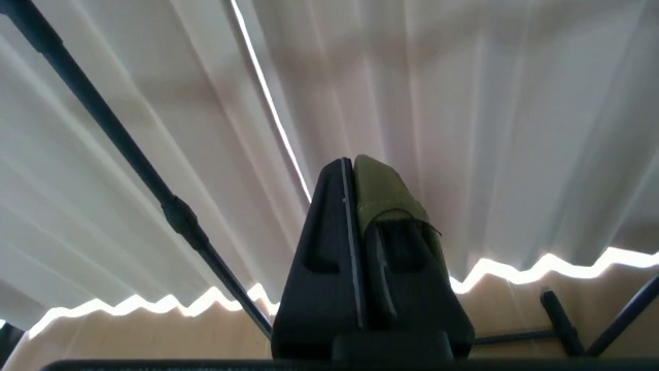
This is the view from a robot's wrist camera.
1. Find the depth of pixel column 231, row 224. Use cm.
Depth: 88.3 cm.
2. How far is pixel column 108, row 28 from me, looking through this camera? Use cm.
Approximately 51.9 cm.
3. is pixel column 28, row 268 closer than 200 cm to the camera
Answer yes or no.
yes
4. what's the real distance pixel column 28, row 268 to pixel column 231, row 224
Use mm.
It's about 802 mm.
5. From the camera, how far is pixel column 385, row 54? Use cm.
I'd say 56.0 cm.
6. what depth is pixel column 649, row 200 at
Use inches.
Close to 32.4 in.
